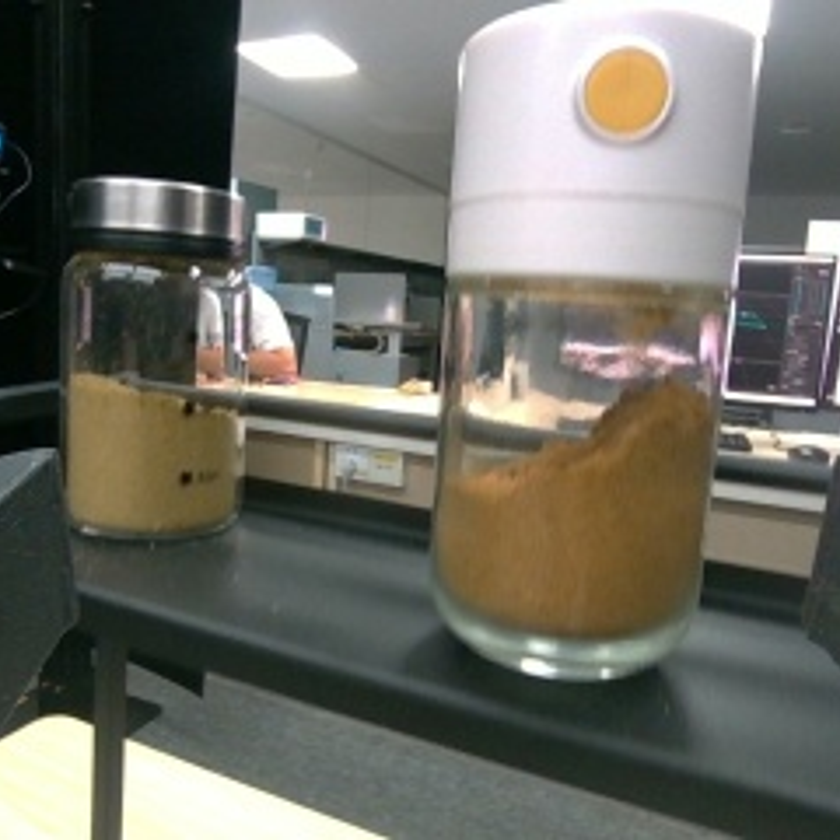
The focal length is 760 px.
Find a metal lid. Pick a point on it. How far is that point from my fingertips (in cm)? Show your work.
Where the fingertips would meet: pixel (426, 464), depth ~ 11.2 cm
Metal lid: pixel (138, 204), depth ~ 21.3 cm
Ahead = object depth - fingertip depth = 21.3 - 11.2 = 10.1 cm
Right of the fingertips ~ -7.3 cm
Down from the fingertips ~ -6.7 cm
Distance = sqrt(ahead**2 + right**2 + down**2) = sqrt(10.1**2 + (-7.3)**2 + (-6.7)**2) = 14.1 cm
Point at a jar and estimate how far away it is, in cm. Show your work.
Pixel: (152, 271)
Edges: (149, 537), (156, 184)
Size in pixels = sqrt((156 - 149)**2 + (537 - 184)**2) = 353 px
True size ~ 10.0 cm
Distance from the camera = focal length * true size / size in pixels = 760 * 10.0 / 353 = 21.5 cm
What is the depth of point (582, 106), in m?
0.14
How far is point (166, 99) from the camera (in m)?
1.37
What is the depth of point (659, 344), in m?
0.14
